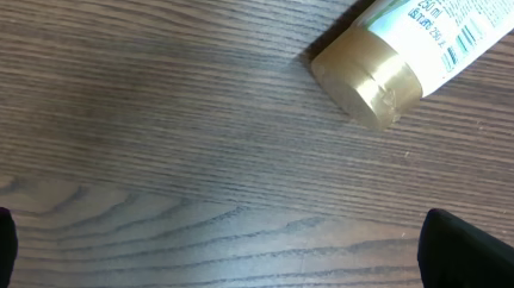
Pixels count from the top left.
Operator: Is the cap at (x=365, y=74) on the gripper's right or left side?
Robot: Right!
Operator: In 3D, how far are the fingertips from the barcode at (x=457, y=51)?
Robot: I estimate 145mm.
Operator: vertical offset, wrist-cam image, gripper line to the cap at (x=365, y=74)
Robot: Jog 5mm up.
